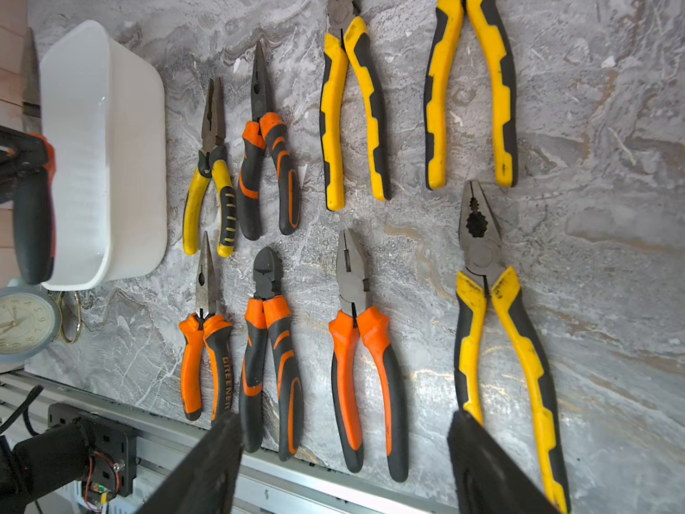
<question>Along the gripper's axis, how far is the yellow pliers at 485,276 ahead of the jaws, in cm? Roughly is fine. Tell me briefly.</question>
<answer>Something like 10 centimeters.</answer>
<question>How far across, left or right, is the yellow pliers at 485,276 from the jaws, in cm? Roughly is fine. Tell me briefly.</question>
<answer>Just about 8 centimeters to the right.</answer>
